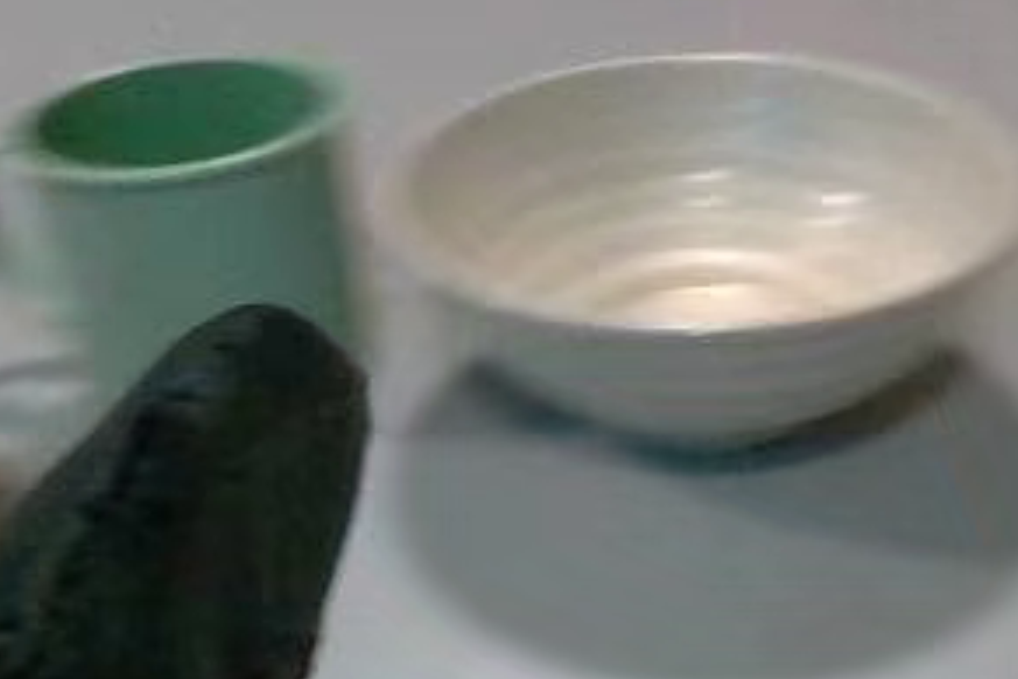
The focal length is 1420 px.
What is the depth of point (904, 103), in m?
0.390
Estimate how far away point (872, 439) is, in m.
0.350
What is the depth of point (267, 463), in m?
0.085
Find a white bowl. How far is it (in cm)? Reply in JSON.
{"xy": [697, 246], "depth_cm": 40.1}
